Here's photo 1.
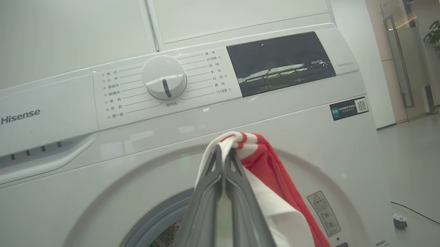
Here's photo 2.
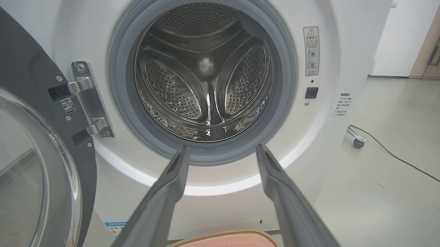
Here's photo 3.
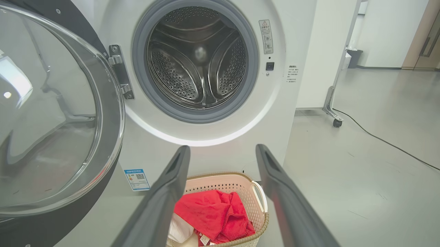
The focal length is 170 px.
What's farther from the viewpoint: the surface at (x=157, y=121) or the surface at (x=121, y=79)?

the surface at (x=157, y=121)

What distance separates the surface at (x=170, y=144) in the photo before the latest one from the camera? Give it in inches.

roughly 13.9 in

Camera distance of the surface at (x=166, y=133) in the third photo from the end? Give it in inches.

roughly 8.2 in

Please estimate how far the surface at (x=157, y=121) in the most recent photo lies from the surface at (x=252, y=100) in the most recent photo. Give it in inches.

roughly 11.7 in

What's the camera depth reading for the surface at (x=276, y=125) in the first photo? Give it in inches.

roughly 8.8 in

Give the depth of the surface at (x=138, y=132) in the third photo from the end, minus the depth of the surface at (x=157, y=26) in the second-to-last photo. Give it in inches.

-2.4 in

